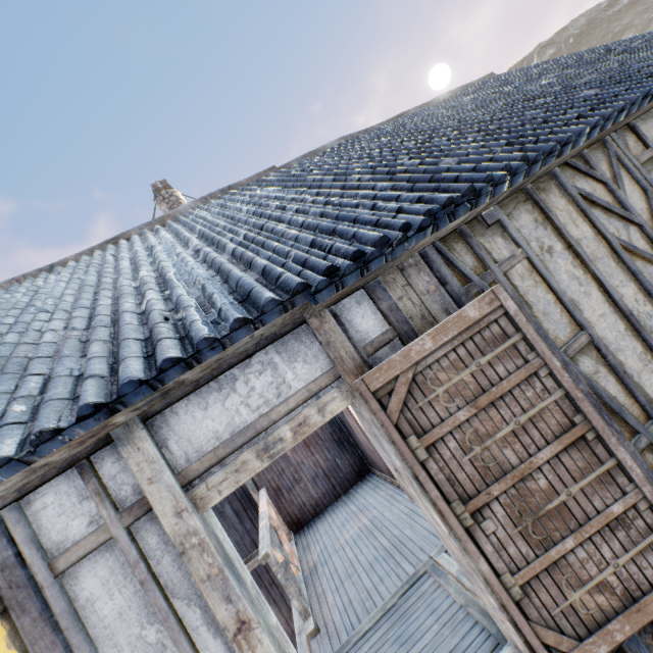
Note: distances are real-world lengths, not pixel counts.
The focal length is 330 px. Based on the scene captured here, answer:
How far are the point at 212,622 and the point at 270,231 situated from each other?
105 inches

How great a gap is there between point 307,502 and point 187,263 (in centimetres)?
602

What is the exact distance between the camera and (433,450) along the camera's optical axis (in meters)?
2.14

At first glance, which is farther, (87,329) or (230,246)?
(230,246)

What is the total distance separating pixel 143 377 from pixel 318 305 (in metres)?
0.99

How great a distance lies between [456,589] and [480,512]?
1.78 meters

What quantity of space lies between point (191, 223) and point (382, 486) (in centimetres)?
562

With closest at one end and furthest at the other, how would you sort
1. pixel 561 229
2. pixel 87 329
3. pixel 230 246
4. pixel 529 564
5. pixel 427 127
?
pixel 529 564 < pixel 87 329 < pixel 230 246 < pixel 561 229 < pixel 427 127

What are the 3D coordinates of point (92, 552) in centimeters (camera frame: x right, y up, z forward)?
(-129, -124, 180)

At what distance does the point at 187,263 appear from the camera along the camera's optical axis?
2.73m

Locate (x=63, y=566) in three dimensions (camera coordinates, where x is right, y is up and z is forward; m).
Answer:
(-1.42, -1.30, 1.76)

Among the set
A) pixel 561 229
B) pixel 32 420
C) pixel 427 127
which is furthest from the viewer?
pixel 427 127

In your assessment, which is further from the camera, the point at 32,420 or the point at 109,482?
the point at 109,482

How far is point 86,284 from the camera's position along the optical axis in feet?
10.8

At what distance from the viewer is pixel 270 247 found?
2.40m

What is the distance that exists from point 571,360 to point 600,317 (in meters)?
0.55

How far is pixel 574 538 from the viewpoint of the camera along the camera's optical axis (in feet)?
6.76

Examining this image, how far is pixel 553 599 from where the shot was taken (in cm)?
203

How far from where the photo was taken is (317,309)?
2.06 meters

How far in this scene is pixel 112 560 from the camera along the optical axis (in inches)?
72.1

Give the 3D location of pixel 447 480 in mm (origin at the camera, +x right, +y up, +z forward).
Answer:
(785, -997, 2119)

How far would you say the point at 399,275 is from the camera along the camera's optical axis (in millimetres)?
2607
